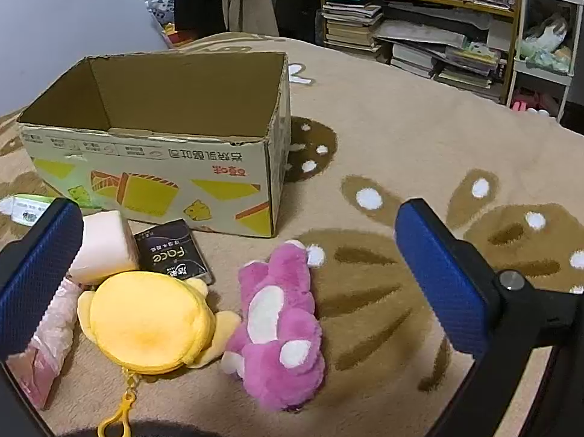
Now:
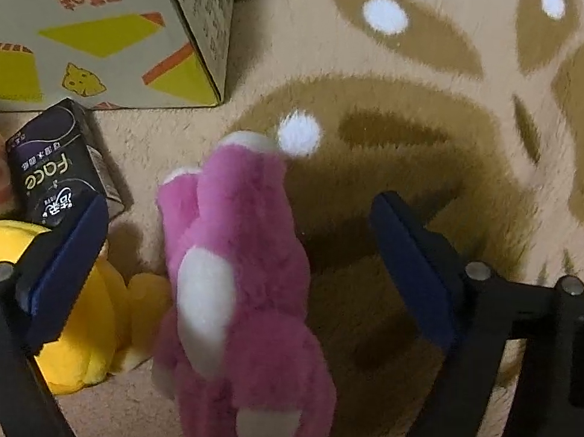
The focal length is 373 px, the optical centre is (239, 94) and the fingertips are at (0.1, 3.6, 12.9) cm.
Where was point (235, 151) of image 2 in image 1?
[290, 248]
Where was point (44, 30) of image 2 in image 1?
[194, 180]
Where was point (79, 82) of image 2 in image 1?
[196, 211]
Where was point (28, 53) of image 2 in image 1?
[175, 189]
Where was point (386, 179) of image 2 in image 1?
[357, 278]
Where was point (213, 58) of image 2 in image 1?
[275, 212]
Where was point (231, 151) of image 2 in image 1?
[288, 247]
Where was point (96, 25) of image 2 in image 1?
[226, 184]
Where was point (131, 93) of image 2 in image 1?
[225, 223]
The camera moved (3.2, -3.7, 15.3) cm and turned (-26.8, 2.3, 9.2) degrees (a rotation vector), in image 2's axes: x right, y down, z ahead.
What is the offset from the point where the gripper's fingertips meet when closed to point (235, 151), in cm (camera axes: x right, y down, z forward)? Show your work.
In image 1: (290, 248)
Lens distortion: too large to triangulate
Depth by eye ~ 11.4 cm
Right of the camera = (x - centre x) * depth / focal length = (235 - 239) * 11.4 / 373 = -0.1 cm
Down from the camera = (y - centre y) * depth / focal length = (151 - 94) * 11.4 / 373 = 1.7 cm
Offset = (right, down, depth) - fingertips = (-0.1, 1.7, 11.4) - (0.1, 3.6, 12.9) = (-0.2, -1.9, -1.5) cm
Would the fingertips close on that exact spot? no
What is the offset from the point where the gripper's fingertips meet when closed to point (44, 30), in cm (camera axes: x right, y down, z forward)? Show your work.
In image 1: (194, 180)
Lens distortion: too large to triangulate
Depth by eye ~ 13.4 cm
Right of the camera ~ -7.9 cm
Down from the camera ~ -2.6 cm
Offset = (right, down, depth) - fingertips = (-7.9, -2.6, 13.4) - (0.1, 3.6, 12.9) = (-8.0, -6.2, 0.5) cm
Would the fingertips close on that exact spot? no
